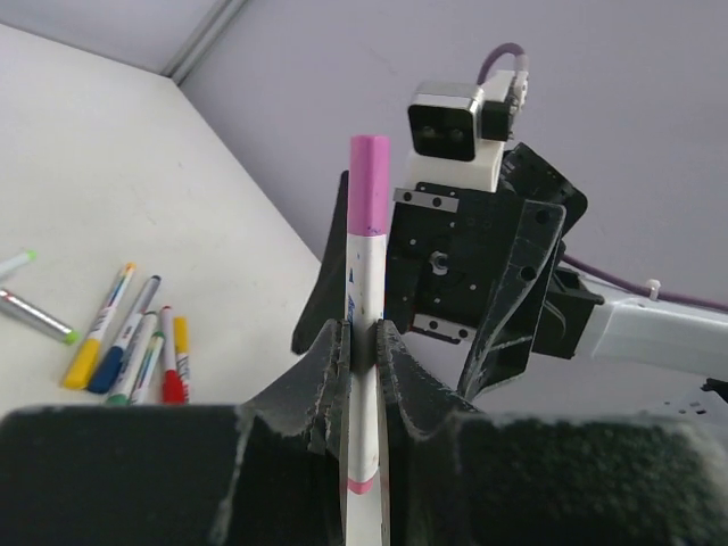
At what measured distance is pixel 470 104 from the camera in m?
0.243

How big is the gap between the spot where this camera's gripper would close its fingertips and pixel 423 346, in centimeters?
63.7

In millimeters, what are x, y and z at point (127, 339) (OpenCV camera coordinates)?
(-187, 49, 350)

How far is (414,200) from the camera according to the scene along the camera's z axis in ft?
0.934

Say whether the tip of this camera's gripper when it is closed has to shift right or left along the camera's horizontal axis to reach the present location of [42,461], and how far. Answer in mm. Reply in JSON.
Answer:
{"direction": "left", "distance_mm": 23}

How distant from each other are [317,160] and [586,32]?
17.14 inches

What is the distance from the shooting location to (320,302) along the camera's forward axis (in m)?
0.247

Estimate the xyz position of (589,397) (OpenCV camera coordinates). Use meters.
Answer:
(0.359, 0.191, 0.706)

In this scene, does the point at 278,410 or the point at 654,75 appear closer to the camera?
the point at 278,410

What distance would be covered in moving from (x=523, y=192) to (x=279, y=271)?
389mm

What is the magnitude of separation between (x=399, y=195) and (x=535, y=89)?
1.519 feet

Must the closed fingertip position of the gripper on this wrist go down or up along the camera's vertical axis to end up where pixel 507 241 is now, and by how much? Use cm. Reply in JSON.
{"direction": "up", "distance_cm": 3.9}

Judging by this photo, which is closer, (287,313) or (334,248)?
(334,248)

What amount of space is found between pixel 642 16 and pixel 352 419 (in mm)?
690

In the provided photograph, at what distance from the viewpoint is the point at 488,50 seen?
0.652 meters

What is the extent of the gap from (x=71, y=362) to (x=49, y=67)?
15.69 inches

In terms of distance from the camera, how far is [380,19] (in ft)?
2.261

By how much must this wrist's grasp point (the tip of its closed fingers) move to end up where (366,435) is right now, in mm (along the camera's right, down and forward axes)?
(1, 36, 3)

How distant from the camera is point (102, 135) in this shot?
50.9 cm

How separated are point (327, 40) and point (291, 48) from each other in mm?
63

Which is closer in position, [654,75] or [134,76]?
[654,75]

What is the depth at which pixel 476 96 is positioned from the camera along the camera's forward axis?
0.810 ft

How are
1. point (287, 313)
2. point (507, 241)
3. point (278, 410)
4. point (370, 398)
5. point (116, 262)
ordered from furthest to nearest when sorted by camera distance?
point (287, 313) → point (116, 262) → point (507, 241) → point (370, 398) → point (278, 410)

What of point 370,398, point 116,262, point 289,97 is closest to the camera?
point 370,398

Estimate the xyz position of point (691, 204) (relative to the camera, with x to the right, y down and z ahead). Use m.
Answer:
(0.442, -0.099, 0.597)

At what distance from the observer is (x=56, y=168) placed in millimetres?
421

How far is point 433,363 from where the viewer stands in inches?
30.41
